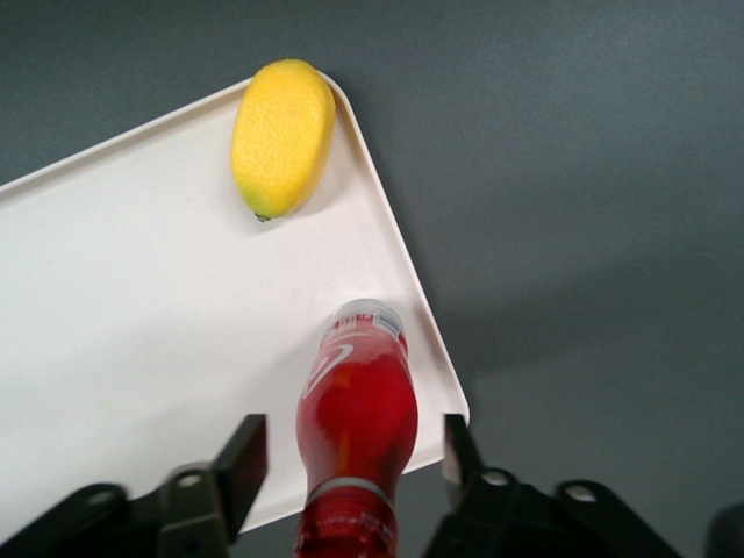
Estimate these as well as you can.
1. Check the distance from my fingertips to the tray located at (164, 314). Report lengths in cm.
18.0
2. lateral delta fingertips to the bottle
Report lengths in cm.
right by 0.3
3. Can you tell how far the bottle is from the camera in cm?
14.8
